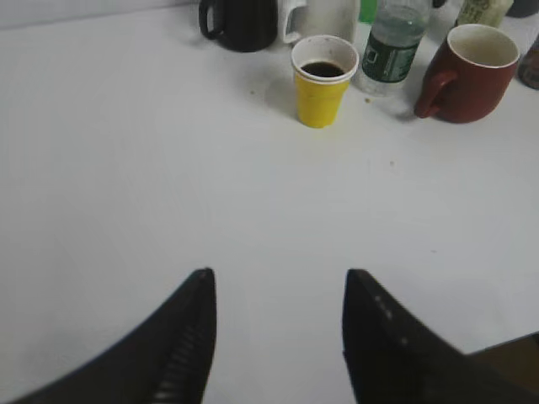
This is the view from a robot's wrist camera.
So how far away from us is the coffee @ column 322, row 69 in this picture (mm)?

469 mm

So how far away from us is the bottle @ column 399, row 27 in this picture (mm)?

450 mm

So how far away from us is the cup @ column 470, row 71 in this picture (mm)?

439 mm

Please state the horizontal and vertical adjustment that aligns the gripper's axis with the coffee @ column 322, row 69. Report lengths in mm.

55 mm to the right, 32 mm up

